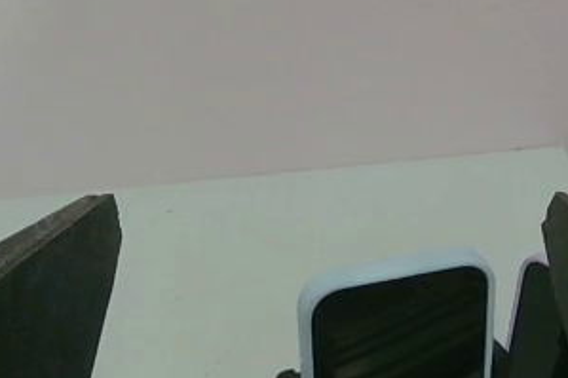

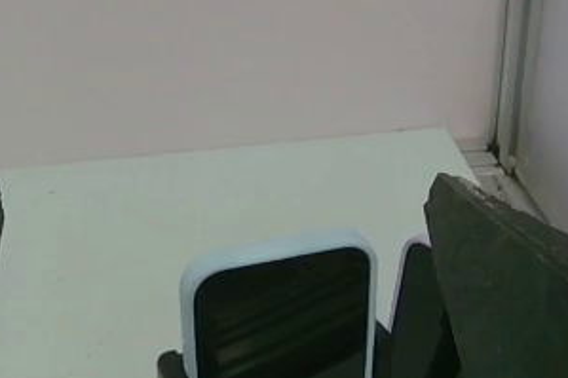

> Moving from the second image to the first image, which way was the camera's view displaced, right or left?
left
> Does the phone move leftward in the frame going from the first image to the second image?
yes
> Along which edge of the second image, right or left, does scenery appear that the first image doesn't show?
right
